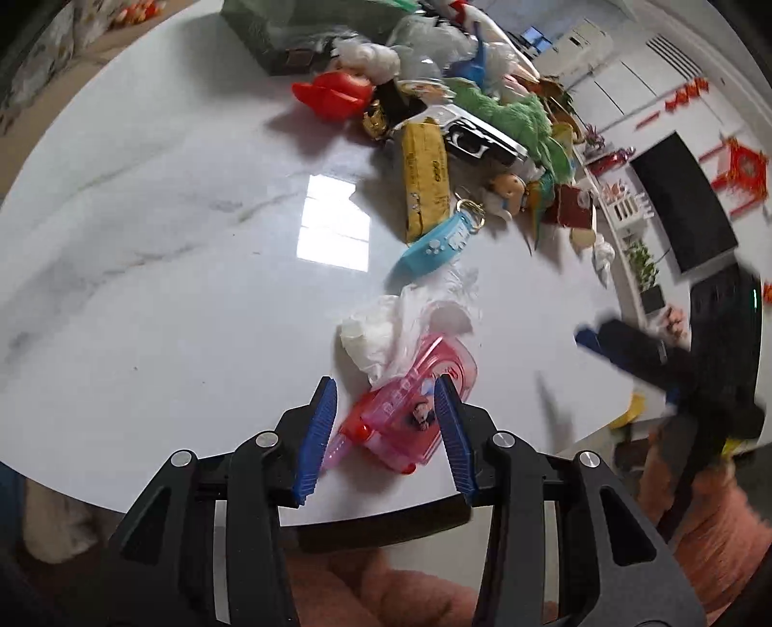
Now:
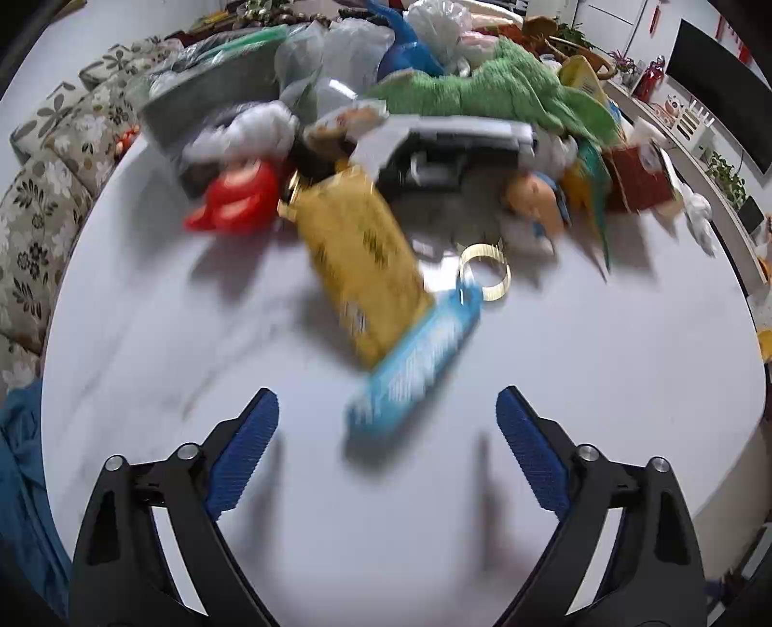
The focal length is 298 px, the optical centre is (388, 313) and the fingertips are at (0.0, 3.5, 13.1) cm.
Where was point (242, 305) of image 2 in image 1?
[314, 162]
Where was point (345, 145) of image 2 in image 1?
[416, 103]
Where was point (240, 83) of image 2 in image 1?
[367, 19]
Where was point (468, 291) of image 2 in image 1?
[466, 220]
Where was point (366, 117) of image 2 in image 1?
[439, 95]
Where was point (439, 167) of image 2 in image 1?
[468, 145]
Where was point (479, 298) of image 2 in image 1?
[470, 224]
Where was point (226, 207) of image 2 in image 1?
[340, 94]
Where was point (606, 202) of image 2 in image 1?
[545, 211]
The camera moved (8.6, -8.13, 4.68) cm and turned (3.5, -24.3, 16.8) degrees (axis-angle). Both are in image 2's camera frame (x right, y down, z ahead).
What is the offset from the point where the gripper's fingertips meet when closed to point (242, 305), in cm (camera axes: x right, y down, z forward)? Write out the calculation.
In image 1: (314, 162)
Lens distortion: large, but it has little effect on this depth
Corrected for the turn = (314, 162) rotated by (-3.5, 24.3, -16.8) degrees = (405, 198)
Disparity in x = 405 − 242 = 163 px
Pixels from centre = 405 − 388 = 17 px
Depth = (focal length × move right − pixels from centre × move ahead) ÷ disparity = (298 × 8.6 − 17 × 4.68) ÷ 163 = (2562.8 − 79.56) ÷ 163 = 2483.24 ÷ 163 = 15.2 cm
Right of the camera ≈ -8.1 cm
Down from the camera ≈ -0.5 cm
Offset = (right, down, depth) − fingertips = (-8.1, -0.5, 15.2) − (0.0, 3.5, 13.1) = (-8.1, -4.0, 2.1) cm
If I closed now, would that point be between the fingertips? no
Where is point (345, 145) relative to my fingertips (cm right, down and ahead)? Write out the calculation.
In image 1: (416, 103)
Lens distortion: large, but it has little effect on this depth
Corrected for the turn = (416, 103) rotated by (-3.5, 24.3, -16.8) degrees = (484, 94)
Disparity in x = 484 − 345 = 139 px
Pixels from centre = 484 − 388 = 96 px
Depth = (focal length × move right − pixels from centre × move ahead) ÷ disparity = (298 × 8.6 − 96 × 4.68) ÷ 139 = (2562.8 − 449.28) ÷ 139 = 2113.52 ÷ 139 = 15.2 cm
Right of the camera ≈ -2.5 cm
Down from the camera ≈ -9.8 cm
Offset = (right, down, depth) − fingertips = (-2.5, -9.8, 15.2) − (0.0, 3.5, 13.1) = (-2.5, -13.3, 2.1) cm
If I closed now, would that point be between the fingertips? no
